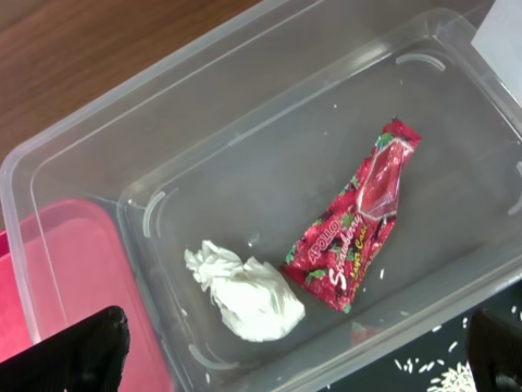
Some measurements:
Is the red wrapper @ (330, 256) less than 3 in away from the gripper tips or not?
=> No
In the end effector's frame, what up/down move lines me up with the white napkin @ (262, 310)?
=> 3.2 in down
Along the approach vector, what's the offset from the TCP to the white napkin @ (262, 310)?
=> 3.6 in
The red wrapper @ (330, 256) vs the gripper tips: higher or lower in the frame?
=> Higher
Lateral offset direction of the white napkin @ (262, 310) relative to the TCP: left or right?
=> Left
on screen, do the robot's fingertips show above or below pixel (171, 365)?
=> Above
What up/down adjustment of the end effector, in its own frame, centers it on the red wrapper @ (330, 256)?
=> 2.7 in down
